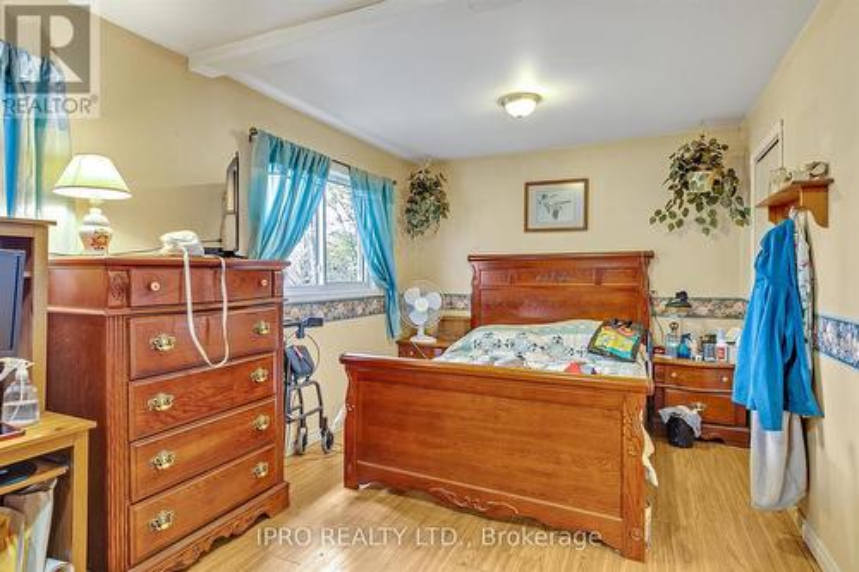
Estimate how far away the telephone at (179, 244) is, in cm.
195.8
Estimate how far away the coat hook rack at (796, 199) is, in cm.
198.2
